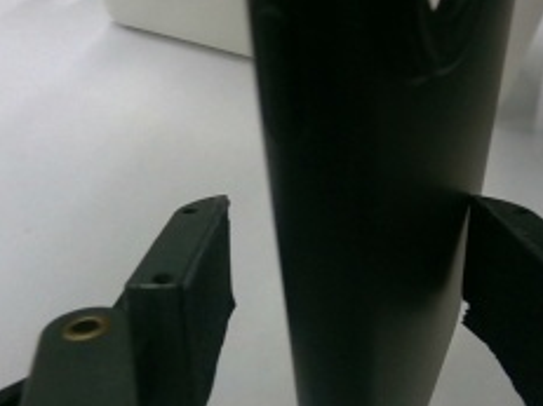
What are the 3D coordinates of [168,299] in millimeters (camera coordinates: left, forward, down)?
(14, 69, 13)

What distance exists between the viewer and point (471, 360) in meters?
0.187

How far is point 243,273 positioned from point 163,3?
0.192 metres

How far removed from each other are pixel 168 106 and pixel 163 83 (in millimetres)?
24

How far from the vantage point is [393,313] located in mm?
78

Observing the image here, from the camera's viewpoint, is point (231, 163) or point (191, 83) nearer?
point (231, 163)

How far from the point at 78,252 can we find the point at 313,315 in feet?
0.579

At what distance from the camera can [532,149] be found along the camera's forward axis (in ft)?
0.882

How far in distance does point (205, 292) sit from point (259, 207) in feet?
0.530

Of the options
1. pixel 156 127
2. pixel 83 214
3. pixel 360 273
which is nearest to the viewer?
pixel 360 273

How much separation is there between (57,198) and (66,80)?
0.102m

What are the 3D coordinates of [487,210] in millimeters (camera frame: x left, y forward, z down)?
(-41, 94, 1)

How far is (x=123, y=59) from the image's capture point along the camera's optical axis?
12.99 inches

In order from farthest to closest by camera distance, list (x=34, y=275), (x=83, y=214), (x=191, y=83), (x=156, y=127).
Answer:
(x=191, y=83)
(x=156, y=127)
(x=83, y=214)
(x=34, y=275)

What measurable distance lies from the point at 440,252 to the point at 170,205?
0.168 metres

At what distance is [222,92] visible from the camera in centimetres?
30.6

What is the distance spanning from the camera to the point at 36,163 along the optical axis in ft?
0.863

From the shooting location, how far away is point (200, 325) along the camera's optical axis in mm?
77

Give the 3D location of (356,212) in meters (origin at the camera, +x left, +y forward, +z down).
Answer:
(-0.010, 0.061, 0.001)

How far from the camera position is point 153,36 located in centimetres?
35.0

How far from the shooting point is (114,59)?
0.330 m

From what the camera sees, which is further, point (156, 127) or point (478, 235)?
point (156, 127)

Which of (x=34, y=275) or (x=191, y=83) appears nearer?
(x=34, y=275)
